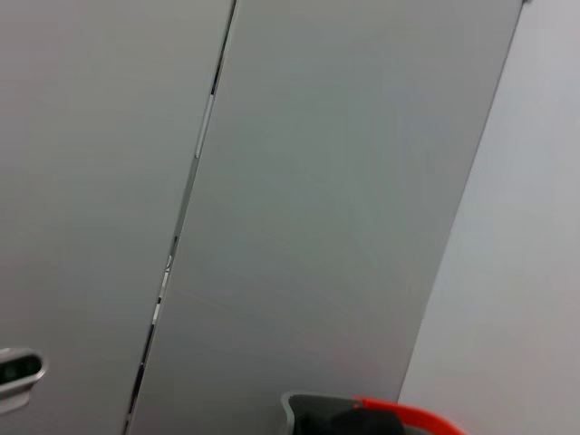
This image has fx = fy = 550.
### What's the camera depth reading for point <78, 153> in m? Answer in JSON.
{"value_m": 0.691}

### Please determine how far apart point <427, 135> and point <11, 255> are. Measure in m. Answer in JSON.
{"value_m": 0.577}

### Is point <121, 419> more distant from the camera than 0.5 m? Answer in JSON.
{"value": true}

### how far away is point <84, 137> from the camera in this shot
Measure in m. Answer in JSON.
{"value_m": 0.690}

### What's the distance to point <11, 255> from the camera position in m? Answer in JSON.
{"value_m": 0.695}

